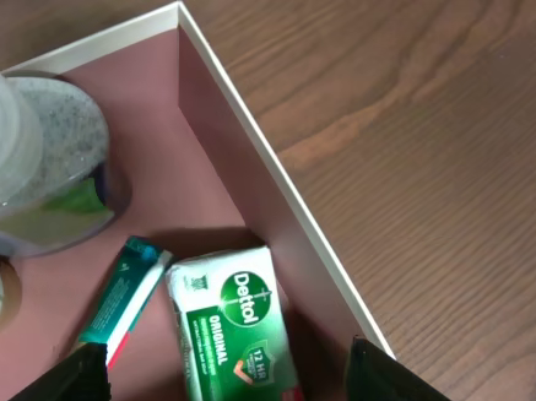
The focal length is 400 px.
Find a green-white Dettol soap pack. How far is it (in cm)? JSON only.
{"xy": [242, 378], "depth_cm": 19.7}
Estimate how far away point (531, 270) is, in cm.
25.8
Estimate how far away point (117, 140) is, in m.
0.241
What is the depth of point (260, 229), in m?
0.216
